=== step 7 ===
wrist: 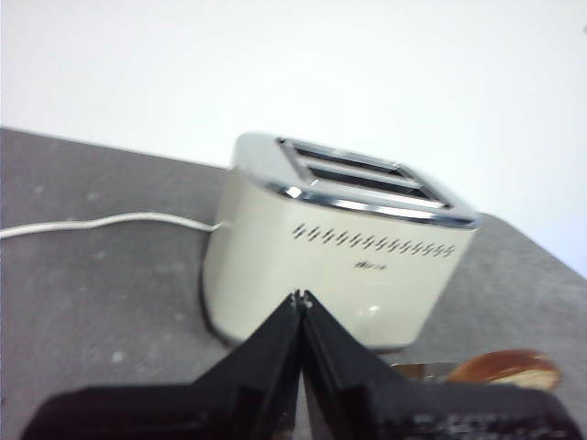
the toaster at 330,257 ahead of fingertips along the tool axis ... 22 cm
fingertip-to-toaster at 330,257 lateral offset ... 3 cm to the right
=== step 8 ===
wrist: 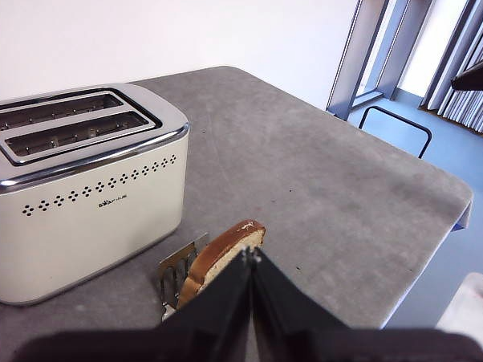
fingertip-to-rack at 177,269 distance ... 37 cm
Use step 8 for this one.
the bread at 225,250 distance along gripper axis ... 18 cm
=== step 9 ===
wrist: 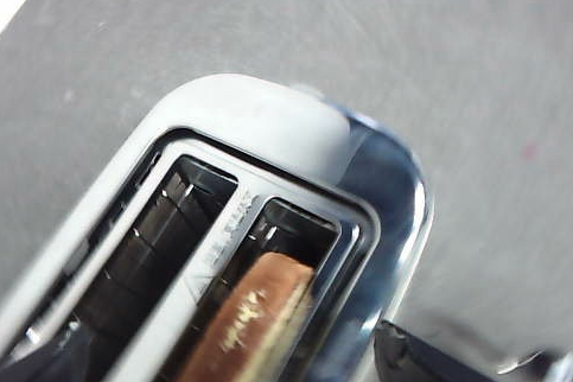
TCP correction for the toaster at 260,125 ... 1 cm to the right and 3 cm up
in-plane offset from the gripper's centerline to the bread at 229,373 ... 0 cm to the left and 3 cm down
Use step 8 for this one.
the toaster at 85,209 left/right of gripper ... left
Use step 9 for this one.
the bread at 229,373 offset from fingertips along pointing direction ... 3 cm
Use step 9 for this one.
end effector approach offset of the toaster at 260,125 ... 15 cm
